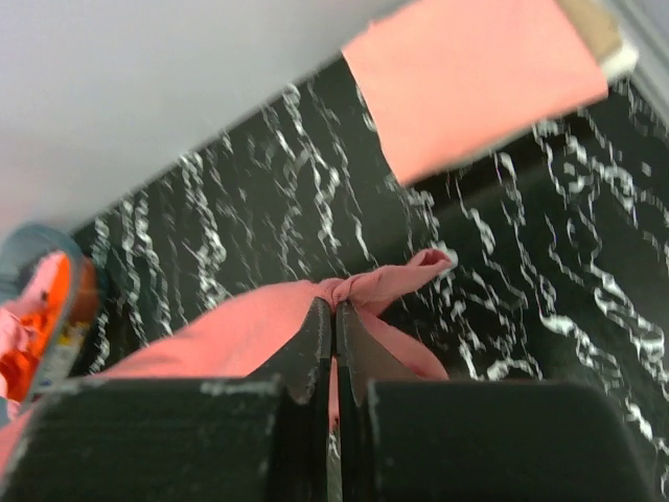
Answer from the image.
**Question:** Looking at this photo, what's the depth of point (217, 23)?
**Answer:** Looks like 506 mm.

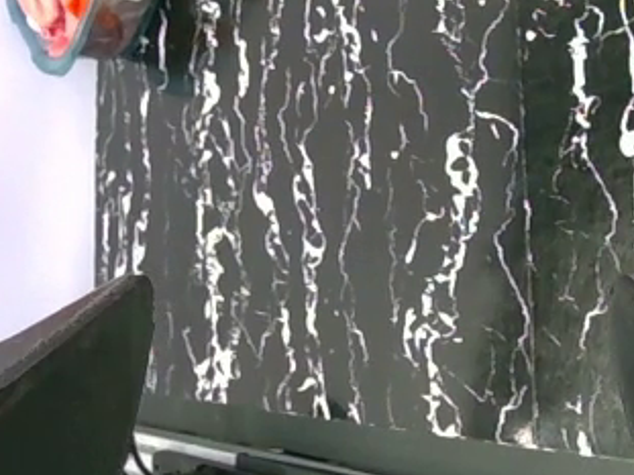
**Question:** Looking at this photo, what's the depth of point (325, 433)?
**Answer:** Looks like 636 mm.

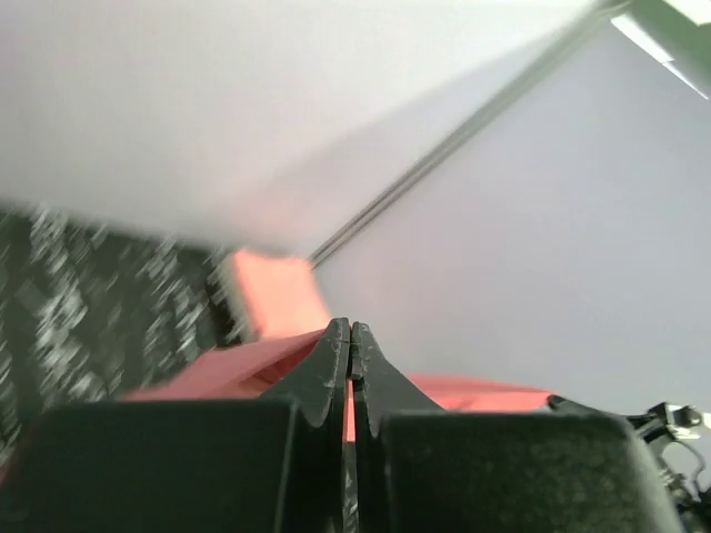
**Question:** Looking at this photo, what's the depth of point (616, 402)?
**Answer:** Looks like 785 mm.

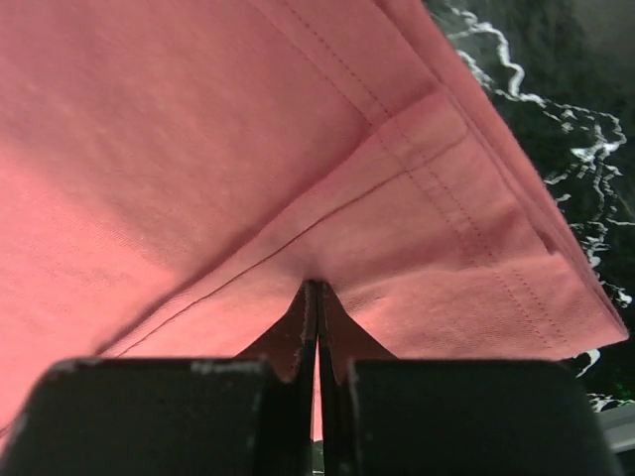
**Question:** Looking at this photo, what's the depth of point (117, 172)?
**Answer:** Looks like 122 mm.

